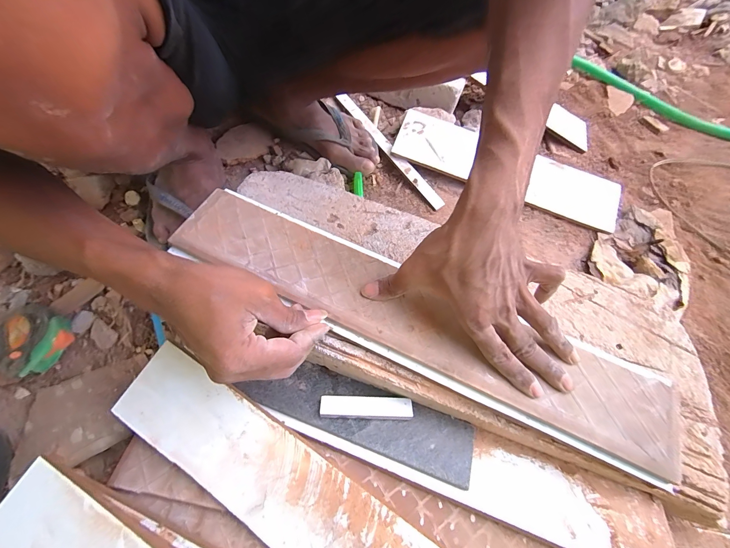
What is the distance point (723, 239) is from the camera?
1.709ft

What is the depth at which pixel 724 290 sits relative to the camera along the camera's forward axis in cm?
47.8

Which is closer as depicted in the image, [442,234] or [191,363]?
[442,234]

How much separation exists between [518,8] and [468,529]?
38.7cm

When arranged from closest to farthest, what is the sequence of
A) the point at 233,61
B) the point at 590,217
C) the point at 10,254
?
the point at 233,61 → the point at 10,254 → the point at 590,217

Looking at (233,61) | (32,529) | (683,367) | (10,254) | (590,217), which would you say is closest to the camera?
(32,529)

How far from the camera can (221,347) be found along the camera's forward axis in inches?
8.12

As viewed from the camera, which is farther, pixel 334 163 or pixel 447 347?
pixel 334 163

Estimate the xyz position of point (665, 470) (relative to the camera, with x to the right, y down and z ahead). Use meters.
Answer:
(0.238, 0.155, 0.251)

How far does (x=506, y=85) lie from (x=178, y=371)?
0.353 m

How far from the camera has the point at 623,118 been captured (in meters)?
0.679

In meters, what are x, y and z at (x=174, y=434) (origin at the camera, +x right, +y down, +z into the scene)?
(-0.170, 0.143, 0.283)

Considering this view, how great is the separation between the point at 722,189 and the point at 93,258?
915 mm

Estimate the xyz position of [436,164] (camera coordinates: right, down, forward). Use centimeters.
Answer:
(12.0, -18.5, 53.5)

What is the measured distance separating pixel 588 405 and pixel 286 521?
0.895 ft

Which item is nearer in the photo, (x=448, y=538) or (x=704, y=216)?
(x=448, y=538)

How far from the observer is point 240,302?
0.222 meters

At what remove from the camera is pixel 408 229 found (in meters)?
0.372

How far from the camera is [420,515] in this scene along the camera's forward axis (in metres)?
0.276

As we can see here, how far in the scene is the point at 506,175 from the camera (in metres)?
0.214

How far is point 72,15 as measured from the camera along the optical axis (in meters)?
0.108

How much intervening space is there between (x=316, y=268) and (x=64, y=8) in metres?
0.234

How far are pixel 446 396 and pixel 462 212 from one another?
0.552ft
